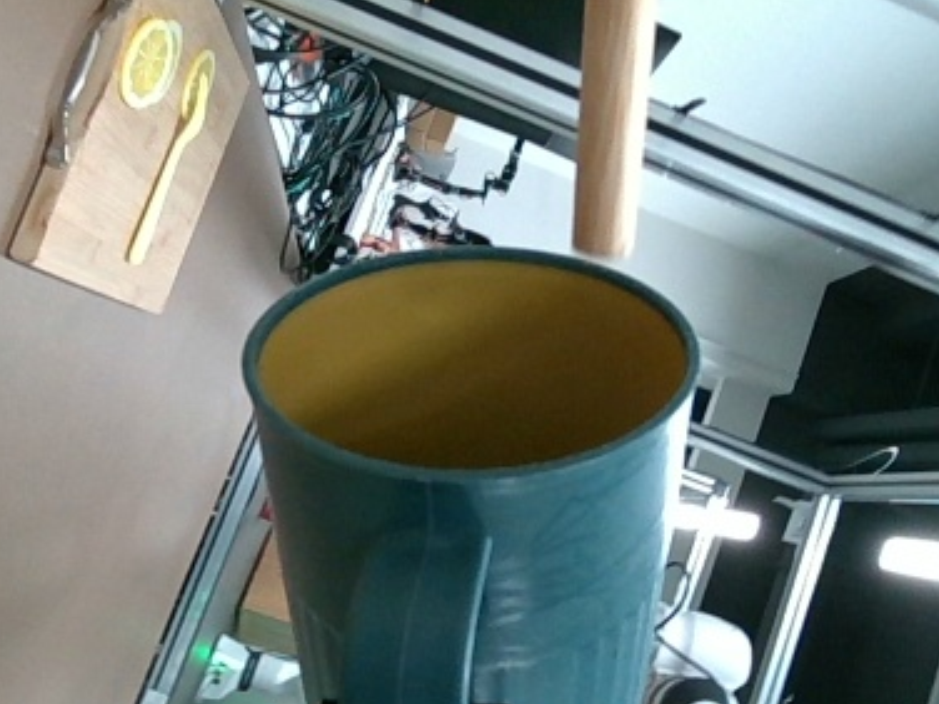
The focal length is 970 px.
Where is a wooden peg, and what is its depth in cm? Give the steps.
Pixel: (623, 18)
Edges: (585, 16), (654, 21)
Span in pixels = sqrt((654 - 585)^2 + (21 - 16)^2) = 69 px
True span ≈ 1.1 cm
Depth = focal length * true span / span in pixels = 970 * 1.1 / 69 = 15.5 cm
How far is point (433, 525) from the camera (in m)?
0.15
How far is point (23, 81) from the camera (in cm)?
52.3
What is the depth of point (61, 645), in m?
1.11
